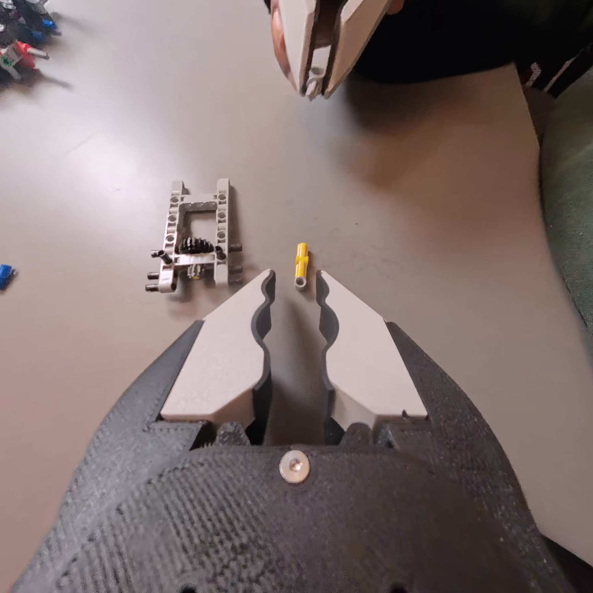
[INFO] point (25, 247)-point (229, 554) closer to camera: Point (229, 554)
[INFO] point (423, 320) z distance from camera: 0.16 m
[INFO] point (557, 408) z-depth: 0.15 m
